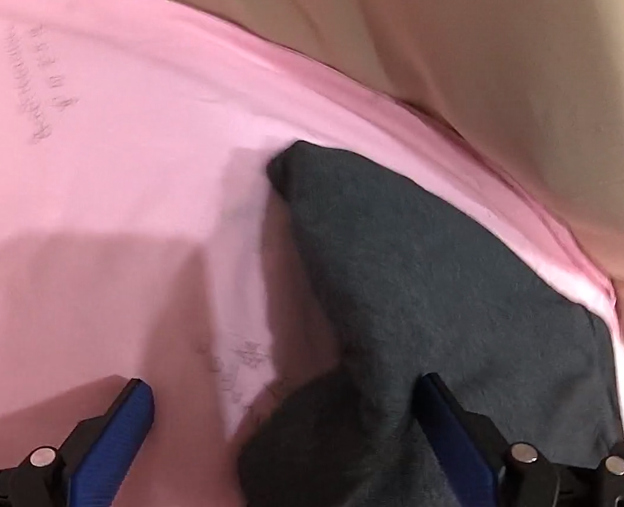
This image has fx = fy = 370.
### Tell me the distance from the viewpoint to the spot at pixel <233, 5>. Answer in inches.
8.6 in

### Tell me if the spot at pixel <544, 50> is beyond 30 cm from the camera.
no

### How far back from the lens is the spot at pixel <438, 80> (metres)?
0.227 m

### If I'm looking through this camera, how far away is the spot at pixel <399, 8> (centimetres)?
18.3 cm

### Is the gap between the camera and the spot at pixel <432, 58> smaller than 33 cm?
yes

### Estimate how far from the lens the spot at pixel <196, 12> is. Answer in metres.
0.221 m

